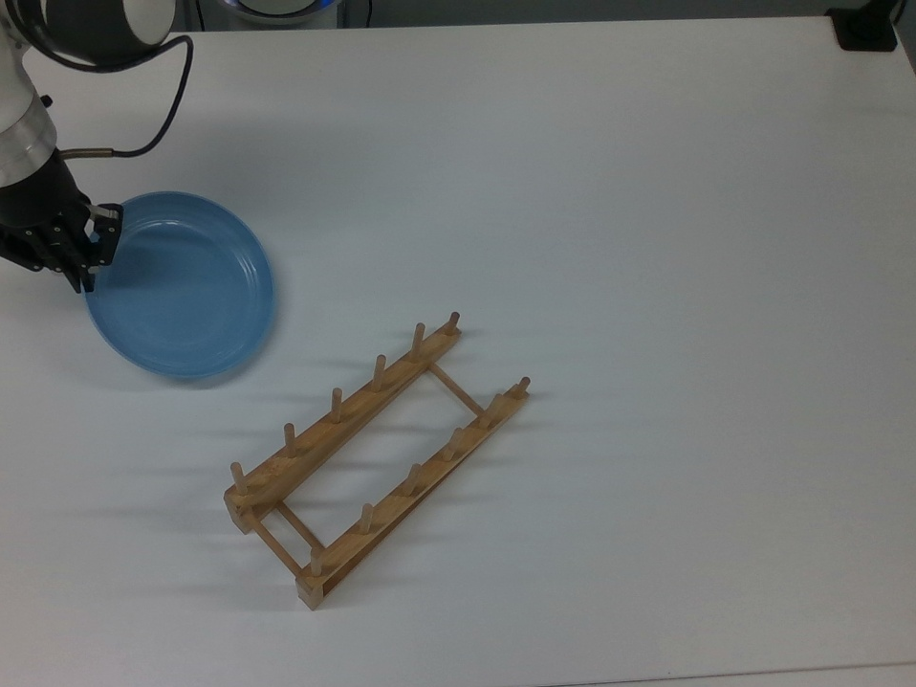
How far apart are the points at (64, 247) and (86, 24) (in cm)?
24.1
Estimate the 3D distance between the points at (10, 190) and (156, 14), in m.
0.19
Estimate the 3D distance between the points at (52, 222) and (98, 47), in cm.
19.9
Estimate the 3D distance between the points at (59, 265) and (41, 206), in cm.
10.8
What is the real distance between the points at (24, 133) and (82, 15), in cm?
11.0
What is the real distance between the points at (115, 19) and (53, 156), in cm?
16.0
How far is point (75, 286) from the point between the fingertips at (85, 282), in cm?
1.6
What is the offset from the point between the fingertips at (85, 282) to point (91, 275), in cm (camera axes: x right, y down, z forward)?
1.2, -0.6, -2.1
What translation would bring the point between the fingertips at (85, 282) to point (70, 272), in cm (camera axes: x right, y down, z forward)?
-0.5, -0.8, -3.0
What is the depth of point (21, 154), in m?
0.64
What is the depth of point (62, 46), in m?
0.61
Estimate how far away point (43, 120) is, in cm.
65.5
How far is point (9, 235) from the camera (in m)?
0.77
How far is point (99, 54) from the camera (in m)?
0.60
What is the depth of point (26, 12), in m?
0.60
